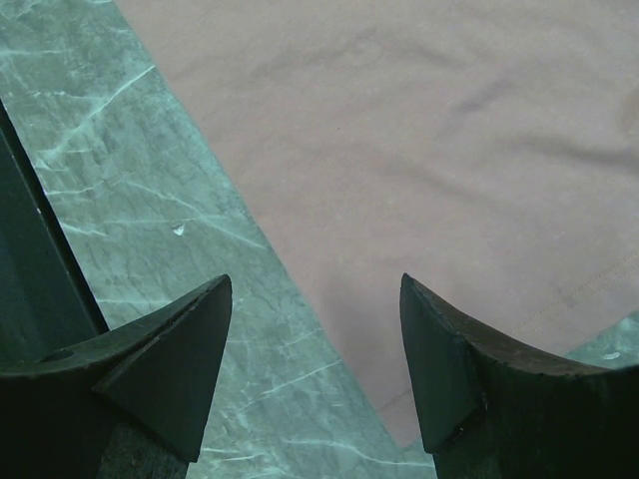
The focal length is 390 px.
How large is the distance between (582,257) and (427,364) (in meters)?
0.161

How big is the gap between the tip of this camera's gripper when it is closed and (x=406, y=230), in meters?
0.093

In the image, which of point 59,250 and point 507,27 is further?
point 59,250

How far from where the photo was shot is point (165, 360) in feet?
0.296

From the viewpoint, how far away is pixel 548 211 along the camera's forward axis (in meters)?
0.214

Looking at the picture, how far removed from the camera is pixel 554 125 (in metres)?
0.209

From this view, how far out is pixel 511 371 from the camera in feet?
0.202

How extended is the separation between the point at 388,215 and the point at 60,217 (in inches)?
8.11

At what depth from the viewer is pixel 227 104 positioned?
8.91 inches

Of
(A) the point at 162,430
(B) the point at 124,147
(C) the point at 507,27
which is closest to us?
(A) the point at 162,430

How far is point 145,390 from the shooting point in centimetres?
8.0

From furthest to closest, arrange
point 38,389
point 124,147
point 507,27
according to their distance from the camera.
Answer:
point 124,147 → point 507,27 → point 38,389

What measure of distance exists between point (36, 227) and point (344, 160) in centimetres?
20.1

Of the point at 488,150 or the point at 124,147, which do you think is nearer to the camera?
the point at 488,150

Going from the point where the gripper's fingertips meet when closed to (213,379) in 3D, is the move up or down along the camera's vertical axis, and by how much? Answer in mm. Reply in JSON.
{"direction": "down", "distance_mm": 28}

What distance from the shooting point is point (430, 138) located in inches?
8.52

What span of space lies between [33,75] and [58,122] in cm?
3.2

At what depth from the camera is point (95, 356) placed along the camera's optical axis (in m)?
0.074

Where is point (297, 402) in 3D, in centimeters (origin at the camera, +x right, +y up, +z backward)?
(-1.9, -10.3, -24.5)

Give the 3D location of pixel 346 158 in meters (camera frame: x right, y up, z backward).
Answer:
(0.011, 0.045, -0.223)

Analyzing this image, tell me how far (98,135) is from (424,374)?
234 millimetres

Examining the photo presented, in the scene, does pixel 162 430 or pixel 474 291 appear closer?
pixel 162 430

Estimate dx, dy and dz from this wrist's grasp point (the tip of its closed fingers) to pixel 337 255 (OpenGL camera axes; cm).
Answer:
(1.2, 0.8, -8.1)

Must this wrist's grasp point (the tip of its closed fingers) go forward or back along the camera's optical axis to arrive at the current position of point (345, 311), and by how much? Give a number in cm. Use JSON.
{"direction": "forward", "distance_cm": 8.4}

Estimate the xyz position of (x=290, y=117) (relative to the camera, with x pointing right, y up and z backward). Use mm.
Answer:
(-21, 68, -223)

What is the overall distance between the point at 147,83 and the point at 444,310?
0.712ft

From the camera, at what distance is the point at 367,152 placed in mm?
221
